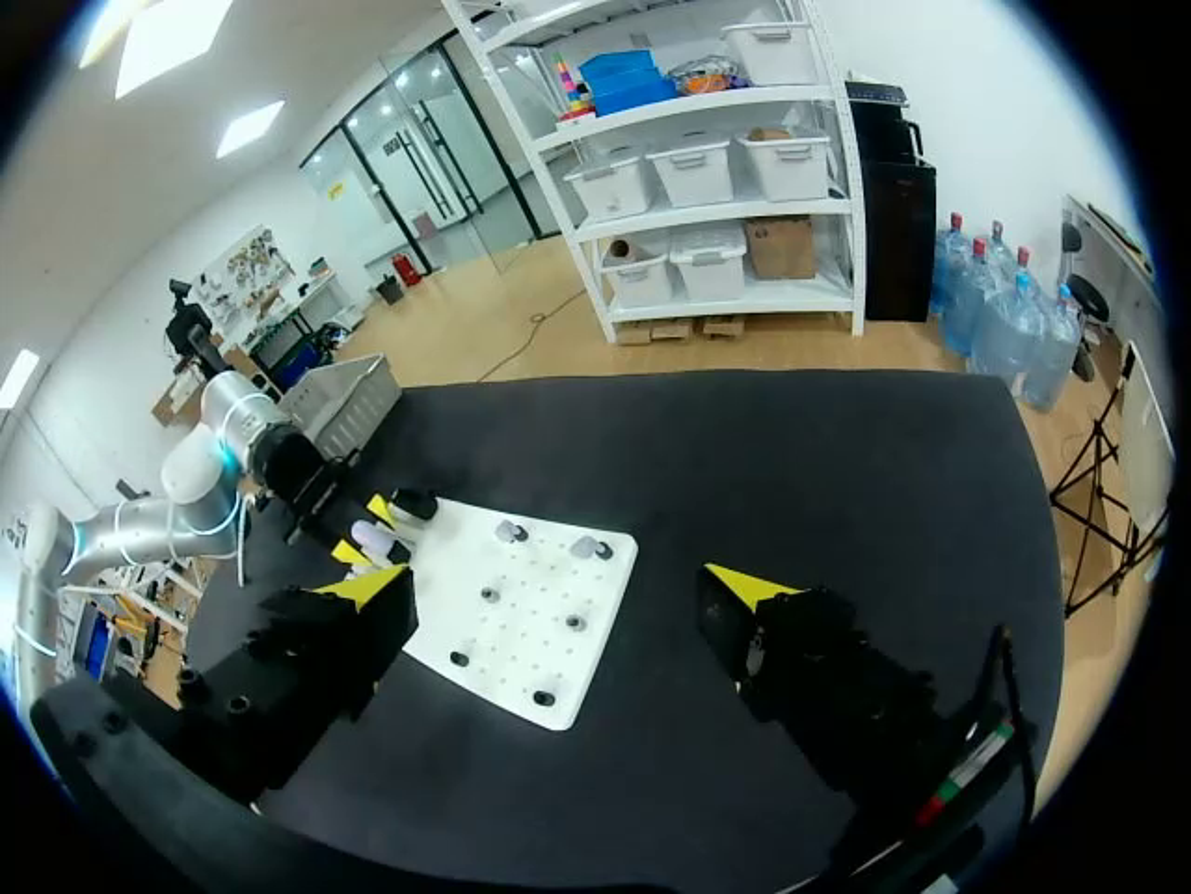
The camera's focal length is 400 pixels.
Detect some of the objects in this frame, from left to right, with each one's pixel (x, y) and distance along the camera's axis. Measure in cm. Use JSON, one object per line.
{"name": "gray plastic crate", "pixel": [339, 406], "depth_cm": 50.8}
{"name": "white pegboard", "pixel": [523, 624], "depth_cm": 27.4}
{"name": "white plastic bin", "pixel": [615, 185], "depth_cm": 124.5}
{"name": "white plastic bin", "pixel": [648, 282], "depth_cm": 153.2}
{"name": "white plastic bin", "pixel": [693, 172], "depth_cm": 109.1}
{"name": "white plastic bin", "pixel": [709, 261], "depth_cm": 134.2}
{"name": "white storage shelf", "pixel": [749, 202], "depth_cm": 108.6}
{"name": "cardboard box", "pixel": [780, 248], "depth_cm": 129.9}
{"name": "white plastic bin", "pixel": [795, 168], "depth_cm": 89.3}
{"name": "white storage shelf", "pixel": [827, 291], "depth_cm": 127.9}

